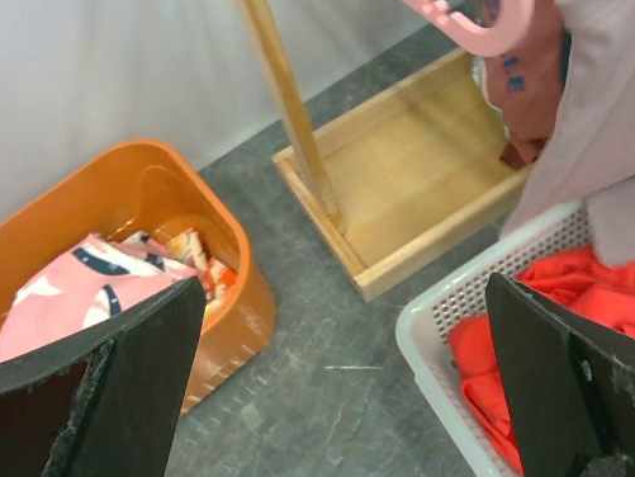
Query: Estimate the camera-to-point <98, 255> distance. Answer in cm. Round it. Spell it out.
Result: Sixty centimetres
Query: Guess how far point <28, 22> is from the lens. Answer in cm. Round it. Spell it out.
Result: Fifty-three centimetres
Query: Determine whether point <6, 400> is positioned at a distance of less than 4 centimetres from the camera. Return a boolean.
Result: False
